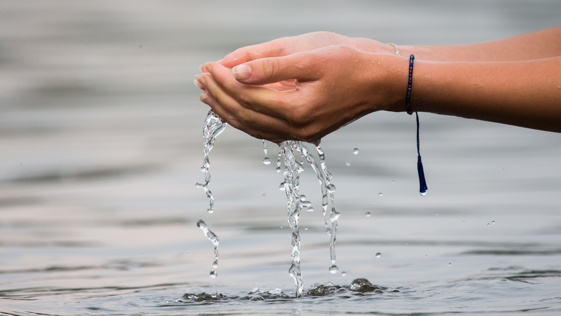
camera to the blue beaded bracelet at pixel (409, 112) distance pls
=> 71.2 cm
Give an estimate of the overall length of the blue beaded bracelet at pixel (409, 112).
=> 11.5 cm
